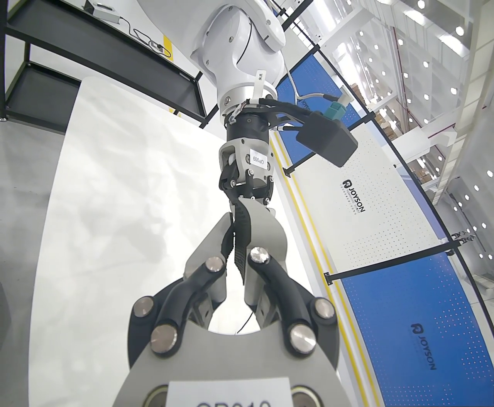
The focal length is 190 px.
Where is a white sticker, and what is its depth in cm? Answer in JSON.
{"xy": [256, 392], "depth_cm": 4.7}
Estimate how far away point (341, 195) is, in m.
1.455
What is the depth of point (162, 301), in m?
0.072
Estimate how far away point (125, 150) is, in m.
0.331
